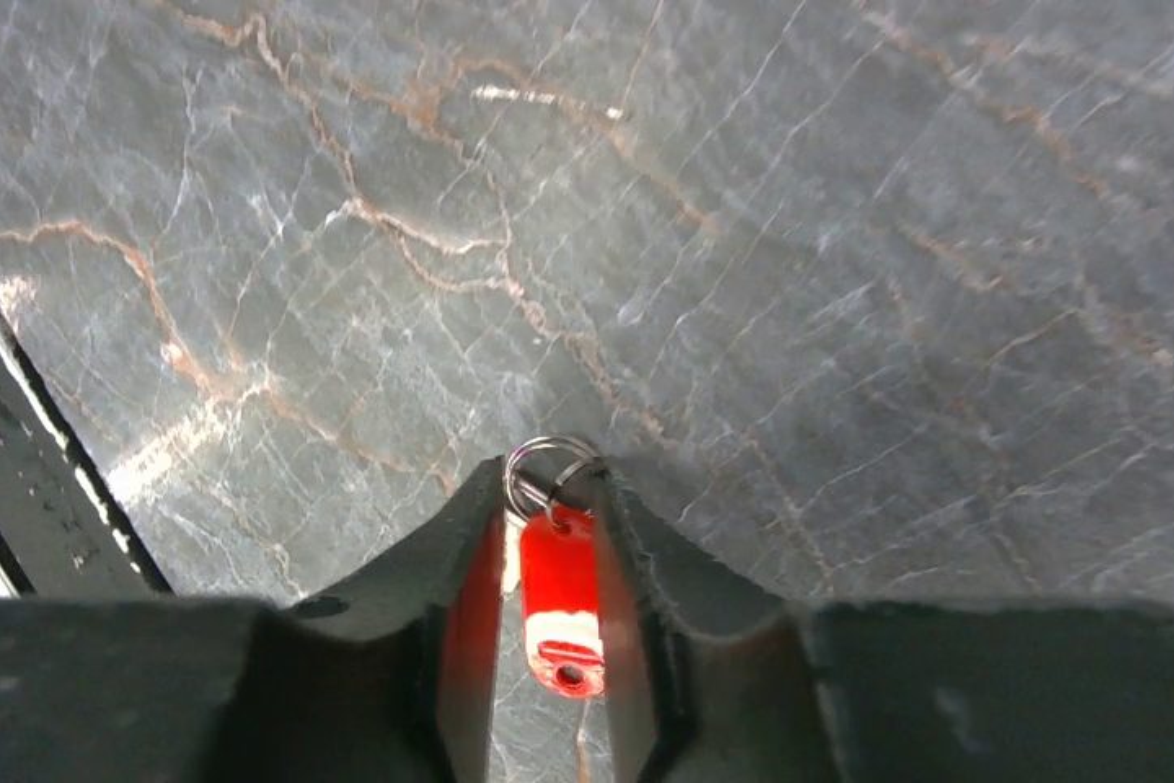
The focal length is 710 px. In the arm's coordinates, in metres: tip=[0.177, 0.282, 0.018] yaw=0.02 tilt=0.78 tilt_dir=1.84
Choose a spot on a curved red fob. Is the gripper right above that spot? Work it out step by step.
Curved red fob: pixel (556, 539)
Spot straight below the gripper: (559, 462)
Gap right in the image: about 0.002 m
Gap up in the image: about -0.013 m
Image right, in the arm's axes = (cos(yaw), sin(yaw)) = (cos(0.02), sin(0.02)) = (1.000, 0.020)
Image up, in the arm's axes = (-sin(yaw), cos(yaw)) = (-0.020, 1.000)
Move = gap right * image right + gap up * image up = 0.002 * (1.000, 0.020) + (-0.013) * (-0.020, 1.000) = (0.002, -0.013) m
New position = tip + move = (0.177, 0.282) + (0.002, -0.013) = (0.179, 0.269) m
Length of the move = sqrt(0.002^2 + (-0.013)^2) = 0.013 m
Lined up (within 0.02 m)? 0.013 < 0.02, so yes
